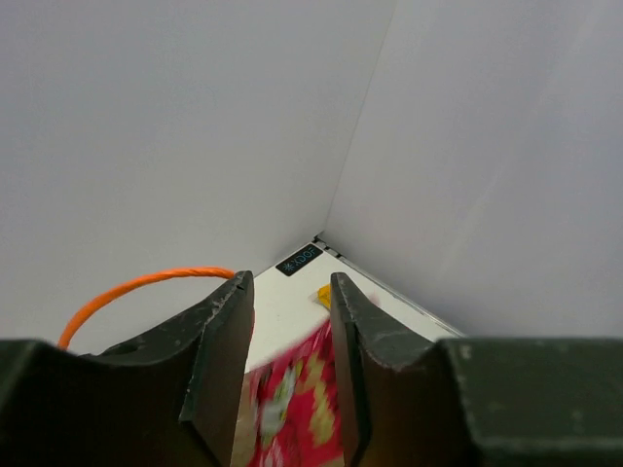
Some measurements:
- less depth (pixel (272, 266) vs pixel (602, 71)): Pixel (602, 71)
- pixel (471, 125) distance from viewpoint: 559 mm
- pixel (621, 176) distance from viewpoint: 479 mm
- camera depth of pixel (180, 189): 423 mm
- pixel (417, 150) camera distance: 621 mm
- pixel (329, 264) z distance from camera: 726 mm
